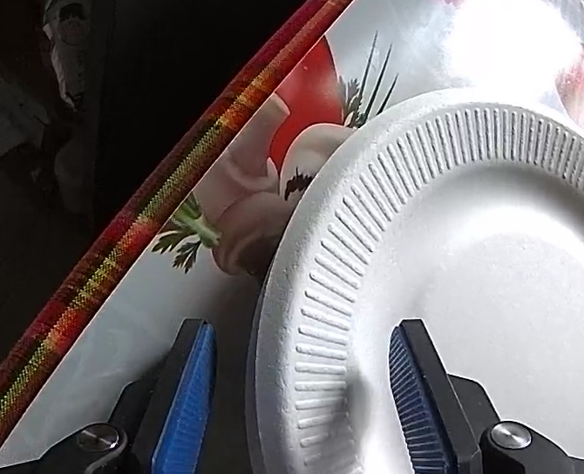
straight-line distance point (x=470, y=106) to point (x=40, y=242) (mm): 688
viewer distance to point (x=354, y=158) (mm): 130
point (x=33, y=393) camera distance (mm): 107
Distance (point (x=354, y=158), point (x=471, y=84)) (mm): 90
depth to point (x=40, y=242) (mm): 700
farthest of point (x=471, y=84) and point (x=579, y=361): point (x=471, y=84)
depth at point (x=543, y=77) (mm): 212
